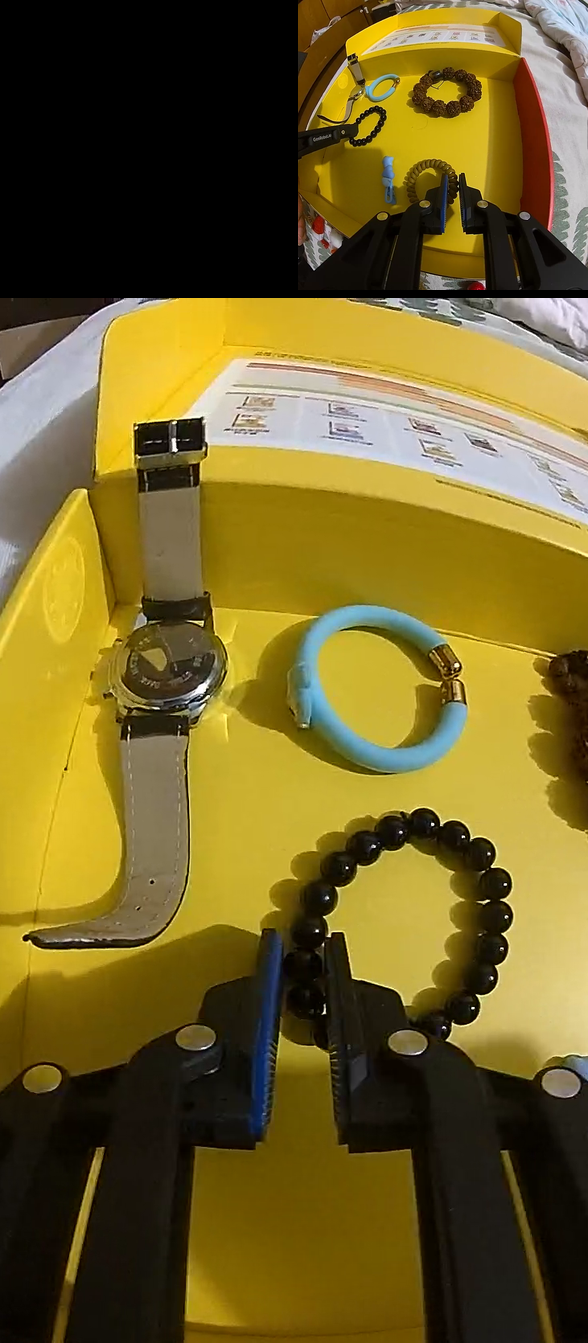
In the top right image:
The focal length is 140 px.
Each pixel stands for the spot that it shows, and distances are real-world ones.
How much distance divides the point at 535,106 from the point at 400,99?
0.604ft

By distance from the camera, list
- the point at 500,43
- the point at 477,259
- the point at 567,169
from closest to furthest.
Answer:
1. the point at 477,259
2. the point at 567,169
3. the point at 500,43

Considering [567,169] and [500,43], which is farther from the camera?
[500,43]

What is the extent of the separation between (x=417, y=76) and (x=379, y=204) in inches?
8.10

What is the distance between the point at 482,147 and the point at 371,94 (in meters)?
0.20

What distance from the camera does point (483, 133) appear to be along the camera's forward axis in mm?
159

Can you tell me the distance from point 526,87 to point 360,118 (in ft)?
0.80

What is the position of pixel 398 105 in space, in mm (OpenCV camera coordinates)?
(-66, -58, 193)

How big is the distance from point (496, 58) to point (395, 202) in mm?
231

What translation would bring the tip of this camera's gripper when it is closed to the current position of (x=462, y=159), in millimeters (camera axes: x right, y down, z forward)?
(11, -19, 20)

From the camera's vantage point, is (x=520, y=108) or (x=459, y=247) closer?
(x=459, y=247)

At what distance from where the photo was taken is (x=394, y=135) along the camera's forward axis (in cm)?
17.3

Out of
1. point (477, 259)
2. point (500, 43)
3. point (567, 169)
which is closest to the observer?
point (477, 259)

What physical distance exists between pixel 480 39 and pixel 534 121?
175 millimetres

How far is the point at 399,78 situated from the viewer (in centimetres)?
21.4

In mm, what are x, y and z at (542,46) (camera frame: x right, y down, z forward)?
(247, -252, 213)

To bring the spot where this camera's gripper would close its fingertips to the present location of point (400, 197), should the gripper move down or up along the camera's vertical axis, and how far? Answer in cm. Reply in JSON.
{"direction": "down", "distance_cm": 2.3}

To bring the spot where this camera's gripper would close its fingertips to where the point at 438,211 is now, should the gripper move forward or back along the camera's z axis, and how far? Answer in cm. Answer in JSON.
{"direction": "back", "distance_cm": 5.3}

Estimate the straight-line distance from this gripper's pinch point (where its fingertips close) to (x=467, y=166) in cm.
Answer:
2.5

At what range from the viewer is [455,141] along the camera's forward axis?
0.16 m

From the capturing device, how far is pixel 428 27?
0.834 feet

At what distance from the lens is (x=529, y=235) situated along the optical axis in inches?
1.85

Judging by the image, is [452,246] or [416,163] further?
[416,163]

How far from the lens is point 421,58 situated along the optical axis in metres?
0.19

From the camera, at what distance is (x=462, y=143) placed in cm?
15.6

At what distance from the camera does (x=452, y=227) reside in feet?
0.40

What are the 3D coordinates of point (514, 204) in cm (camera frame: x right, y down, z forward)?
(7.5, 6.4, 12.4)
